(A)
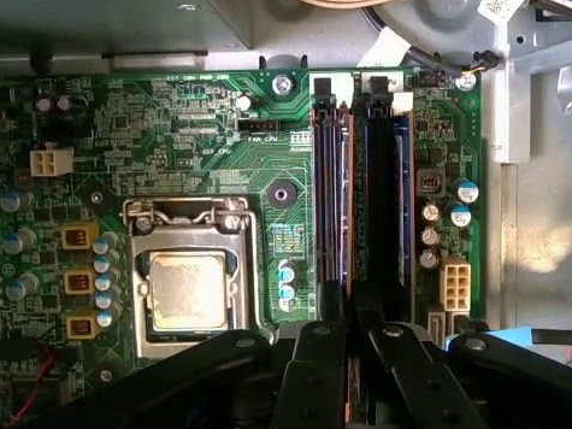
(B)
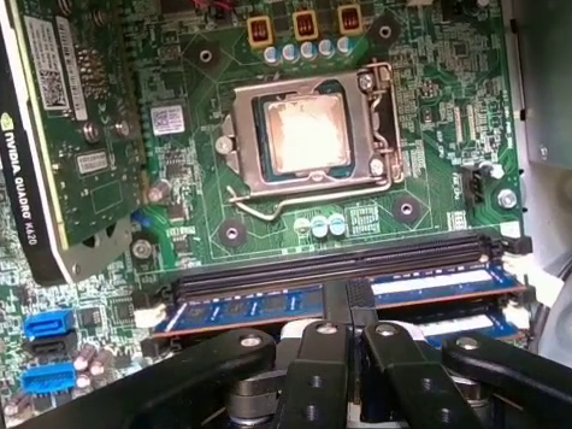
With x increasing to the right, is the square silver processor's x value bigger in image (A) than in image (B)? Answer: no
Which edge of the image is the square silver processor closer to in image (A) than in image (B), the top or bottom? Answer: bottom
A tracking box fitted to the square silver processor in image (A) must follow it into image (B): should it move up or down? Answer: up
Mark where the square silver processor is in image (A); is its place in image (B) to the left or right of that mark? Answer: right
